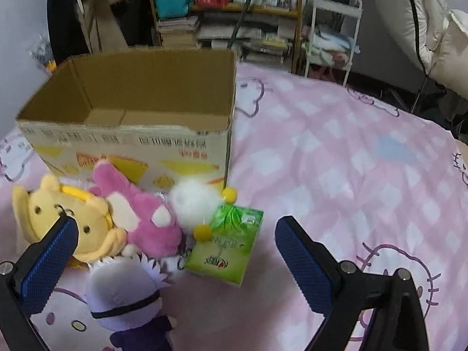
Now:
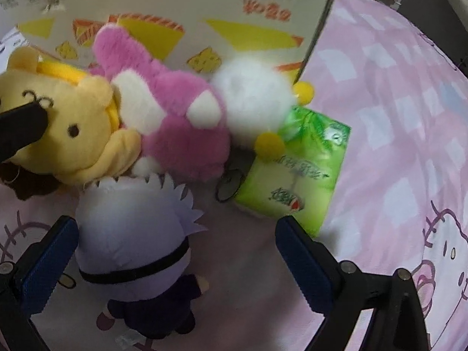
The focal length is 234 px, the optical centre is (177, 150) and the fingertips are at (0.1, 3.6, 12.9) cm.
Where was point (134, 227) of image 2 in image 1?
[126, 282]
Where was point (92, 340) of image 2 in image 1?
out of view
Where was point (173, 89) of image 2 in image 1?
[143, 204]
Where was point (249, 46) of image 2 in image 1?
[188, 172]
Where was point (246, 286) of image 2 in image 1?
[203, 322]
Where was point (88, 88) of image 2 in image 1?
[93, 204]
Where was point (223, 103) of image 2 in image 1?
[172, 211]
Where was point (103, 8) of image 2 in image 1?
[97, 150]
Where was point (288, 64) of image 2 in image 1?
[214, 180]
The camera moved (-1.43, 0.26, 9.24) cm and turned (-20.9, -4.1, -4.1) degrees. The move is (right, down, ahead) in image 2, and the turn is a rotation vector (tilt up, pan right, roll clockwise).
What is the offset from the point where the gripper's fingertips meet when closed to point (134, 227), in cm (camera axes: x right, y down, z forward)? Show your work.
In image 1: (126, 282)
Lens distortion: too large to triangulate
Estimated depth: about 10.3 cm
Right of the camera: about -2.0 cm
Down from the camera: about 3.5 cm
From the fingertips = (right, down, depth) - fingertips = (-2.0, 3.5, 10.3) - (0.1, 3.6, 12.9) = (-2.1, -0.1, -2.6) cm
If I closed now, would that point be between the fingertips? maybe
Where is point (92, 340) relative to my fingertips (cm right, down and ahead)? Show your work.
In image 1: out of view, so can't triangulate
Estimated depth: about 11.9 cm
Right of the camera: about -6.2 cm
Down from the camera: about 13.8 cm
From the fingertips = (right, down, depth) - fingertips = (-6.2, 13.8, 11.9) - (0.1, 3.6, 12.9) = (-6.3, 10.2, -1.0) cm
If I closed now, would that point be between the fingertips? no
